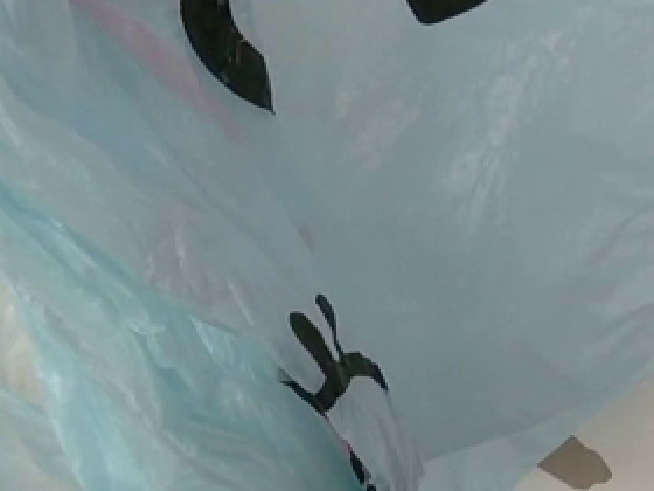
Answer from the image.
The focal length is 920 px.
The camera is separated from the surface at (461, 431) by 22 cm.
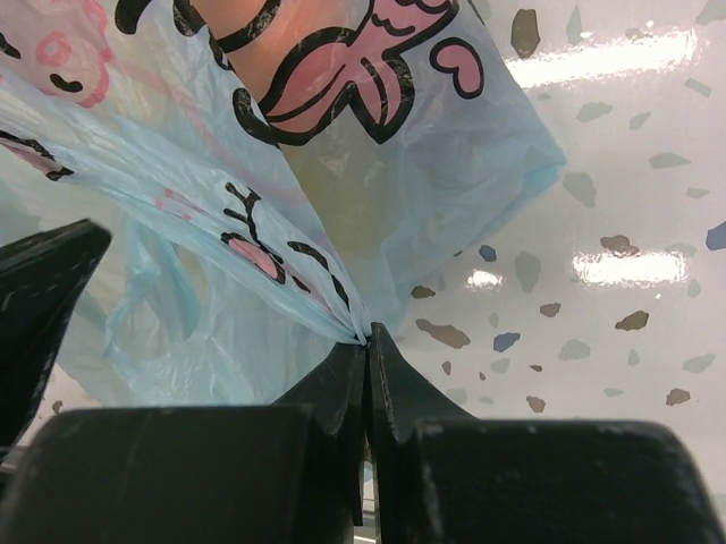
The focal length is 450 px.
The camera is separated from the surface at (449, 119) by 18 cm.
